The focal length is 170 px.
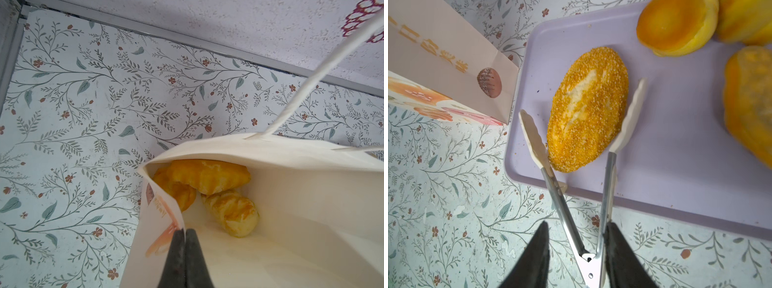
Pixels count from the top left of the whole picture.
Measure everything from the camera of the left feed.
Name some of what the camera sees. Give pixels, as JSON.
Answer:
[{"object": "bag", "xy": [295, 202]}]

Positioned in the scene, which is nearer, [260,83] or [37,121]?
[37,121]

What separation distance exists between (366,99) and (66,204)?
79.3 centimetres

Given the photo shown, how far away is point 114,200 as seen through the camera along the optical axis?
31.3 cm

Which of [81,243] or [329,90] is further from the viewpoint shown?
[329,90]

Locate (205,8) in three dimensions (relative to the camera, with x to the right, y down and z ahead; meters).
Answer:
(0.027, -0.264, 0.346)

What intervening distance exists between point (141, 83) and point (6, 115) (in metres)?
0.25

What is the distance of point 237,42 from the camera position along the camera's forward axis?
1.372 feet

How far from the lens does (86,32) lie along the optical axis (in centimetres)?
33.6

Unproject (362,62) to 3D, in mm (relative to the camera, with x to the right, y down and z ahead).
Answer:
(456, -202, 464)

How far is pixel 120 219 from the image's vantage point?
31.3 centimetres

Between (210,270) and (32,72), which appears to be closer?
(210,270)

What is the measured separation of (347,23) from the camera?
359mm

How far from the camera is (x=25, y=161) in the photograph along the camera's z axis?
11.27 inches

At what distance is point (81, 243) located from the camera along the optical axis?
293mm

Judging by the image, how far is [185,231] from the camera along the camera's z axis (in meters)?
0.09

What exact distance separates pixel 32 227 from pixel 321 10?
2.162 ft

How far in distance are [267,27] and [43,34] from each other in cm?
46.8
